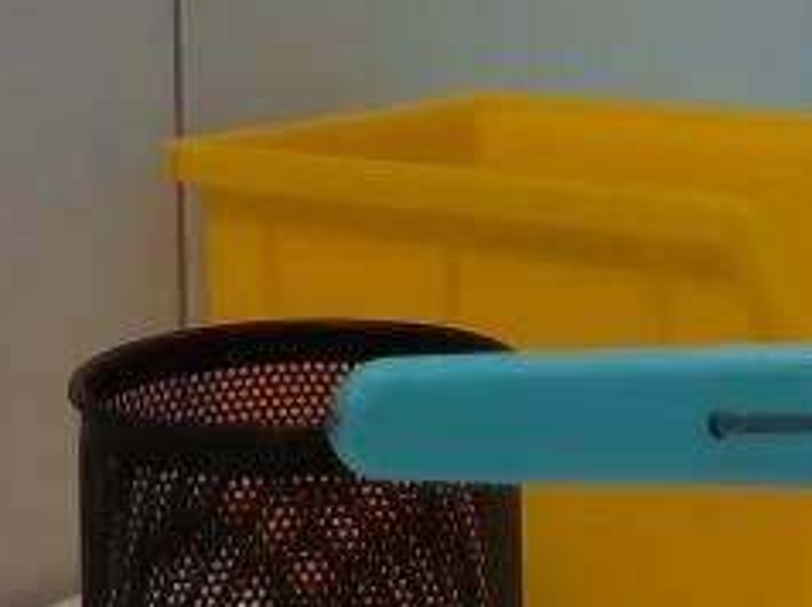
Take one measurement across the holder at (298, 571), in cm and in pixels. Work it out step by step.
Real span ≈ 7.5 cm
Edges: (83, 564), (520, 564)
Span in pixels = 520 - 83 = 437 px
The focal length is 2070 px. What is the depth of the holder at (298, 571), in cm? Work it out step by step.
Depth = focal length · real span / span in pixels = 2070 · 7.5 / 437 = 35.5 cm
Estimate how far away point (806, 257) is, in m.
0.586
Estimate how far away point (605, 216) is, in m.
0.469
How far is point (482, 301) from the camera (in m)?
0.498
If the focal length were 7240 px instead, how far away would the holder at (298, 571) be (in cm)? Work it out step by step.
Depth = focal length · real span / span in pixels = 7240 · 7.5 / 437 = 124.3 cm
